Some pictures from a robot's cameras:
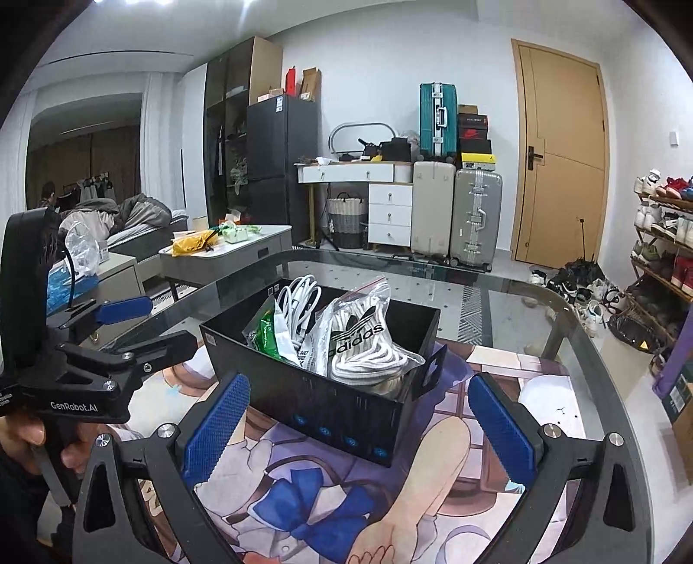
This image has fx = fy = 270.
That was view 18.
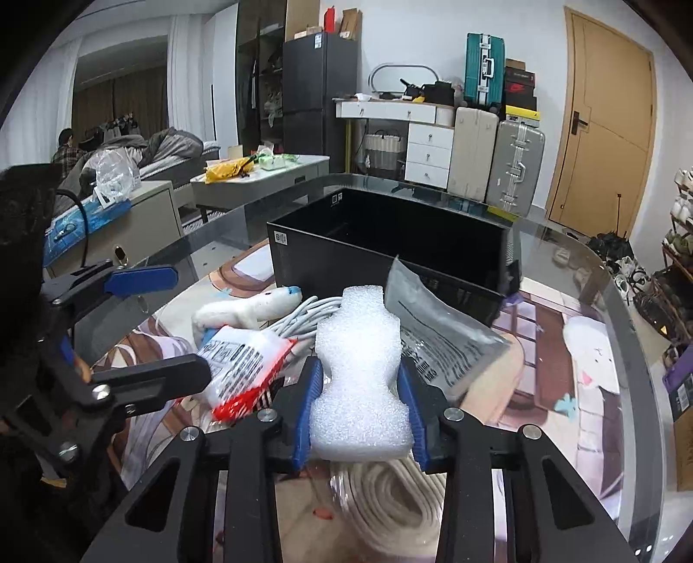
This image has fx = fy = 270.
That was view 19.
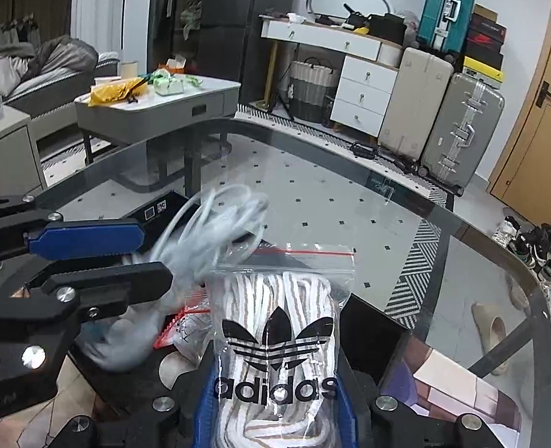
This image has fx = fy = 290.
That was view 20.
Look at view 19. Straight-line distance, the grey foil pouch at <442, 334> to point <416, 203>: 6.2in.
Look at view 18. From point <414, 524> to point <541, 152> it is 101.1in.
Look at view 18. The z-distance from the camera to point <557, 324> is 15.2in.
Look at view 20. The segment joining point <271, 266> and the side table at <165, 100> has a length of 40.7in.
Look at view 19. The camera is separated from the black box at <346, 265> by 7.1in.
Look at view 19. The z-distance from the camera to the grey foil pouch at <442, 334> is 5.5in.
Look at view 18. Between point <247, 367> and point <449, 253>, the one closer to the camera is point <247, 367>.
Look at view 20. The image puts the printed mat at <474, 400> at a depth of 6.7in.
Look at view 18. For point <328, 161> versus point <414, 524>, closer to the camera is point <414, 524>.
